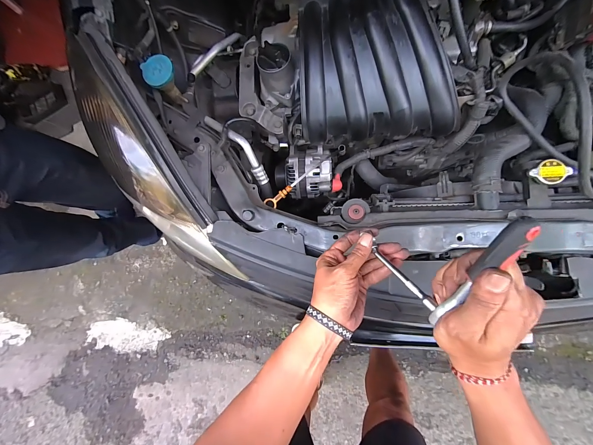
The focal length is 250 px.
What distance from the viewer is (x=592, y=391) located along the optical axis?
990mm

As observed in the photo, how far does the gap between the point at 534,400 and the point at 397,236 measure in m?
1.199

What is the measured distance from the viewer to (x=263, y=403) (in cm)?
27.3

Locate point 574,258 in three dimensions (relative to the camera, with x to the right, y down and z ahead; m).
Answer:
(0.445, 0.057, 0.403)

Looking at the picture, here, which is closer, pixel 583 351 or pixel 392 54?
pixel 392 54

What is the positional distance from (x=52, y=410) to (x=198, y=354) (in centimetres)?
82.4

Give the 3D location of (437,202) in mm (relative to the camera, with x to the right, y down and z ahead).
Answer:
(291, -41, 518)

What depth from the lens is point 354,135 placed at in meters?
0.529

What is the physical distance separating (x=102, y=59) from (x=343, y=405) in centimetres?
140.7

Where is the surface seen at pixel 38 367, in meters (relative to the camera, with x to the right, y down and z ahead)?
(-1.397, 0.786, 1.364)

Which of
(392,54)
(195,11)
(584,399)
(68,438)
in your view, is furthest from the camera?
(68,438)

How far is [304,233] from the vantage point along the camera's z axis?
465 millimetres

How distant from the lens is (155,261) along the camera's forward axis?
1350mm

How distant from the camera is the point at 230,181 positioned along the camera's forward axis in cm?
50.7

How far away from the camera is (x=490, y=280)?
18.7 centimetres

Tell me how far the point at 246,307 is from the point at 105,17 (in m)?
1.122

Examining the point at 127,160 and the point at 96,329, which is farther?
the point at 96,329

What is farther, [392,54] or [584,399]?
[584,399]

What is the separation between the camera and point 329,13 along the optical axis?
457 mm

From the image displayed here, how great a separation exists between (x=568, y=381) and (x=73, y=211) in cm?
252.0

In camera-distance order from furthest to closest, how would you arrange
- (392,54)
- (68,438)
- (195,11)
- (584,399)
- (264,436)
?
(68,438), (584,399), (195,11), (392,54), (264,436)

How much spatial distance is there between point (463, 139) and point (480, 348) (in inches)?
18.31

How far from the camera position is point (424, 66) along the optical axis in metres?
0.443
